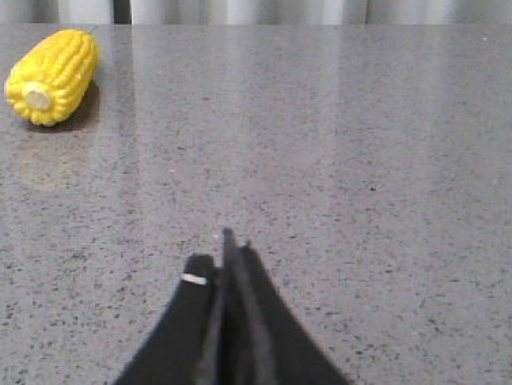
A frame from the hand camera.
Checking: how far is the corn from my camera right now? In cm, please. About 45.7 cm from the camera.
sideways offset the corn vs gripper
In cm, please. Should be 11.4 cm left.
